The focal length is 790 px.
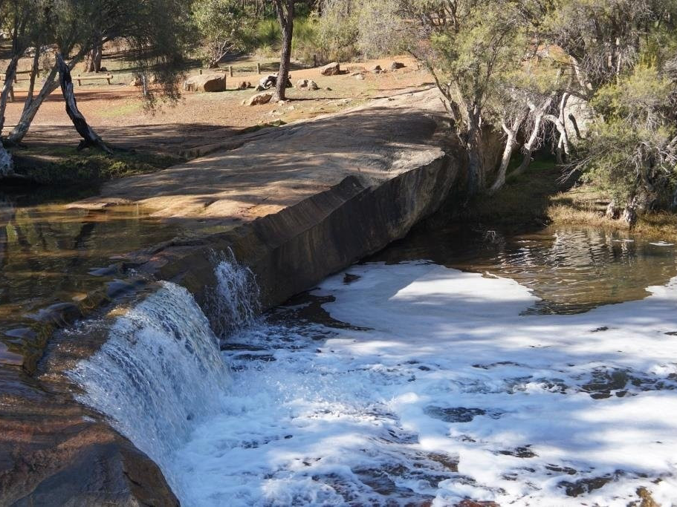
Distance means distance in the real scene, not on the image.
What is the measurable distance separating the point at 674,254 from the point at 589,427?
25.1ft

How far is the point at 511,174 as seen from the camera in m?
19.1

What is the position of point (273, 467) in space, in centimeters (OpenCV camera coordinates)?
(-57, 186, 687)

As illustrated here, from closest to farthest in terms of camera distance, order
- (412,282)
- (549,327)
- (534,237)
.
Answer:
(549,327) < (412,282) < (534,237)

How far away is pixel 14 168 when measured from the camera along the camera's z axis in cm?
1627

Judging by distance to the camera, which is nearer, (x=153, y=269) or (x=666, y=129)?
(x=153, y=269)

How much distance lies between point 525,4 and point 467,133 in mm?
2960

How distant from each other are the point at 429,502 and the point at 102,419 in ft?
8.75

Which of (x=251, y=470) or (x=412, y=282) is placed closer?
(x=251, y=470)

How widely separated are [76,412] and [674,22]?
14200 mm

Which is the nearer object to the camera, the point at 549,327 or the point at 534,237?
the point at 549,327

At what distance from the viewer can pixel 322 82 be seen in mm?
28463

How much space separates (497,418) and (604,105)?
9.62 metres

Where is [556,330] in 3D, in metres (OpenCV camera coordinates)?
(2.90, 1.02, 10.54)

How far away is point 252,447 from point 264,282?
13.4ft

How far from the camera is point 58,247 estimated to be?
1026cm

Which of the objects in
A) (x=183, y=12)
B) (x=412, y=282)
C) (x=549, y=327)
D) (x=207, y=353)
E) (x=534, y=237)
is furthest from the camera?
(x=183, y=12)

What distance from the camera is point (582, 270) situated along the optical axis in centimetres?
1332

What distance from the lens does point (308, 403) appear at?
26.9 feet

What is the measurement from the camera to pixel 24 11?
17920 millimetres

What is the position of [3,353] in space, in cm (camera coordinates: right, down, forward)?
(-275, 82, 646)

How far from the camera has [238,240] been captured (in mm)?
10701

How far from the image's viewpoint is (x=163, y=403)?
24.5ft
